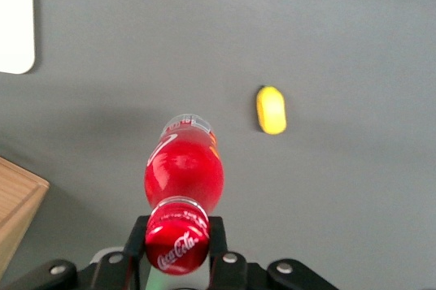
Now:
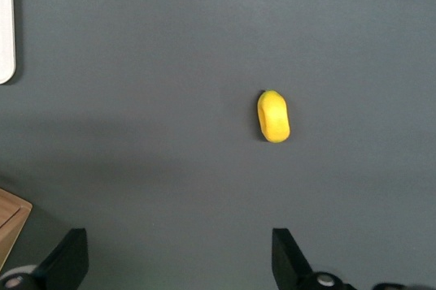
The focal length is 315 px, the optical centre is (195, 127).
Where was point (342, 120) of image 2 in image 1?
[336, 115]
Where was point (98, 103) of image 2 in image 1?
[109, 93]
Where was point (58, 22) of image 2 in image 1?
[74, 17]
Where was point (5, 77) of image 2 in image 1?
[27, 67]
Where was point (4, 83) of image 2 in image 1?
[26, 72]
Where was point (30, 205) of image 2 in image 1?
[47, 182]
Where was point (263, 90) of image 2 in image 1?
[263, 85]
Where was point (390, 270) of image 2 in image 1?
[373, 252]
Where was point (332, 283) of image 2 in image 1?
on the gripper
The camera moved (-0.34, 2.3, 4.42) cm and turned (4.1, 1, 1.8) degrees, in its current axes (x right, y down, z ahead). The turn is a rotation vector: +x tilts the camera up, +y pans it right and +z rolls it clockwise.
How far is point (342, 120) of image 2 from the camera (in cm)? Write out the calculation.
In image 1: (336, 115)
Lens distortion: small
Corrected for the turn = (336, 115) rotated by (-4.1, -1, -1.8) degrees = (329, 133)
Shift in x = 329 - 342 = -13 px
Pixels from centre = 329 - 195 = 134 px
Depth = (focal length · move right - pixels from centre · move ahead) / shift = (315 · (-0.34) - 134 · 4.42) / (-13) = (-107.1 - 592.28) / (-13) = -699.38 / (-13) = 53.8 cm
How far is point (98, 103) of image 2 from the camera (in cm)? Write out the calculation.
In image 1: (109, 93)
Lens distortion: small
Corrected for the turn = (109, 93) rotated by (-4.1, -1, -1.8) degrees = (103, 118)
Shift in y = 118 - 103 = 15 px
Pixels from centre = 118 - 127 = -9 px
Depth = (focal length · move down - pixels from centre · move ahead) / shift = (315 · 2.3 - (-9) · 4.42) / 15 = (724.5 - (-39.78)) / 15 = 764.28 / 15 = 51.0 cm
